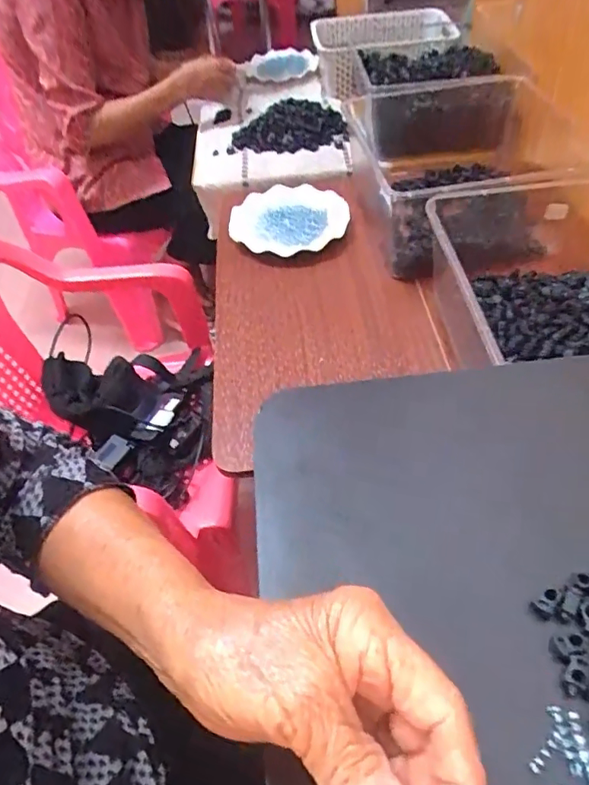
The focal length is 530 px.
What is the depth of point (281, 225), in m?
0.833
